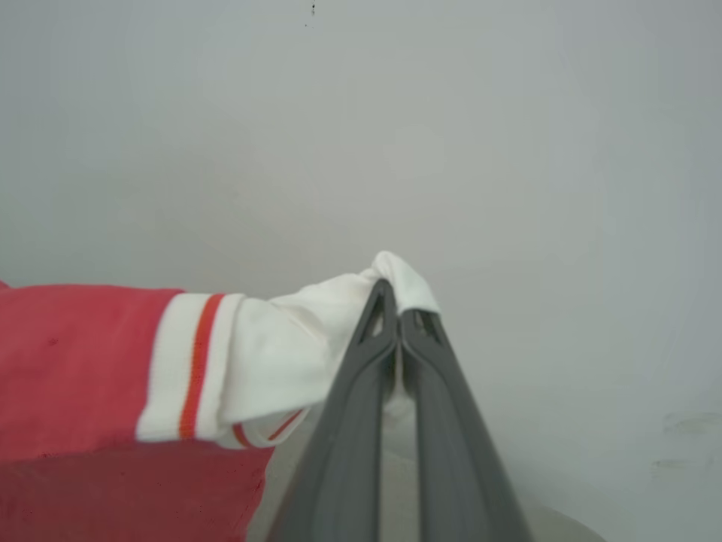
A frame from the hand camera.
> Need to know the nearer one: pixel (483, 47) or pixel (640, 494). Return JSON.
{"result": "pixel (483, 47)"}
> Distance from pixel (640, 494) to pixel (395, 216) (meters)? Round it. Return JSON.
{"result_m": 0.66}
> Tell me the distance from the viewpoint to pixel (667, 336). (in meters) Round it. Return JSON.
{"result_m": 0.45}
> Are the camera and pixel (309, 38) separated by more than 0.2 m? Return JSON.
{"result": true}
